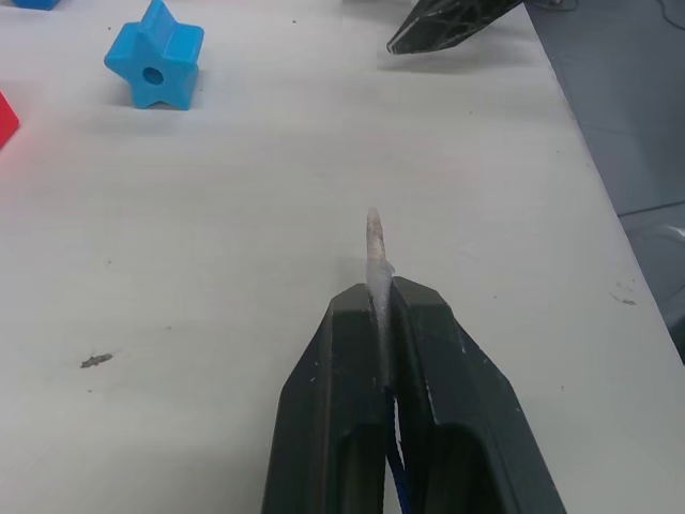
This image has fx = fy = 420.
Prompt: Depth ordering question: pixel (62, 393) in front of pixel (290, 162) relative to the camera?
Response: yes

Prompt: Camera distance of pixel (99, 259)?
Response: approximately 12.7 cm

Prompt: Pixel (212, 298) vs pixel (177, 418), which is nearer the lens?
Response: pixel (177, 418)

